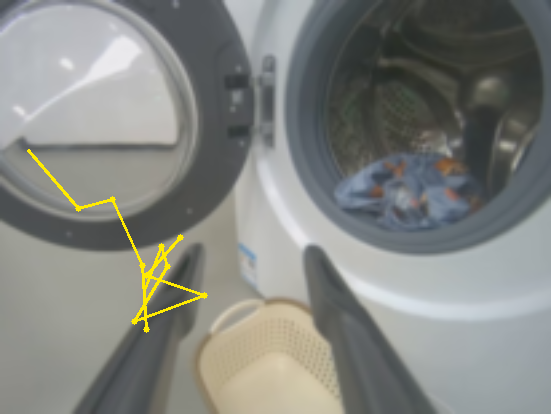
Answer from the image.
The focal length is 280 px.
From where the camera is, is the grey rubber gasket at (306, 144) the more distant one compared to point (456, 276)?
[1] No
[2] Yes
2
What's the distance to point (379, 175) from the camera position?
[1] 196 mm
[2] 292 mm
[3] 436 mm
3
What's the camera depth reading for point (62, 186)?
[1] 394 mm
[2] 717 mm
1
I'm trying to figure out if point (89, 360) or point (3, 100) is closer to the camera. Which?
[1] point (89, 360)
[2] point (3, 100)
2
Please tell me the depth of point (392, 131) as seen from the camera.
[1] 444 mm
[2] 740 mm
2
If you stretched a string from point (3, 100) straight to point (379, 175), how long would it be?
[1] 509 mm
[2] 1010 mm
1
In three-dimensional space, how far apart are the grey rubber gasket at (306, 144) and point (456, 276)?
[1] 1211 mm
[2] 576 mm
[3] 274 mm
3
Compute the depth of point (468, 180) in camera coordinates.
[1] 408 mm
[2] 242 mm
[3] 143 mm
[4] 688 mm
1
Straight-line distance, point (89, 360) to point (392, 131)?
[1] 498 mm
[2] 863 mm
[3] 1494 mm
2
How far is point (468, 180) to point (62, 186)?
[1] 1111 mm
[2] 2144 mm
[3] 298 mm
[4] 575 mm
4
